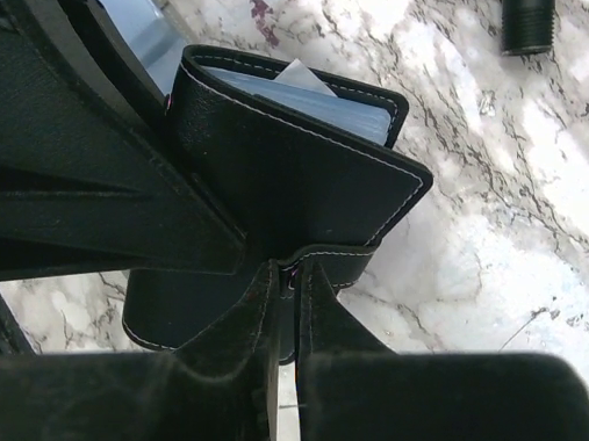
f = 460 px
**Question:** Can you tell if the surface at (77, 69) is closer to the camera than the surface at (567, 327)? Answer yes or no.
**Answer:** Yes

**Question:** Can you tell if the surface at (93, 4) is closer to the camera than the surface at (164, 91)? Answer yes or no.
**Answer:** Yes

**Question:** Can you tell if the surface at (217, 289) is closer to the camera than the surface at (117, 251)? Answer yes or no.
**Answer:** No

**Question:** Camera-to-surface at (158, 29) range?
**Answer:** 8.8 inches

